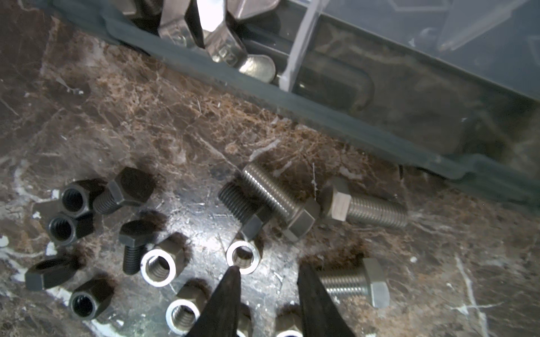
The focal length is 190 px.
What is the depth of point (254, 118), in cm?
12.6
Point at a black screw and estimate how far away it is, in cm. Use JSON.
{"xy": [135, 235], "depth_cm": 11.8}
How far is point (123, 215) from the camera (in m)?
0.135
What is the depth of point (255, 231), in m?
0.108
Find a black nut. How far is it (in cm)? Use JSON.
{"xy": [90, 298], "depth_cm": 12.8}
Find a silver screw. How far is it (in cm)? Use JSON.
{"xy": [299, 213], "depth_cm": 10.5}
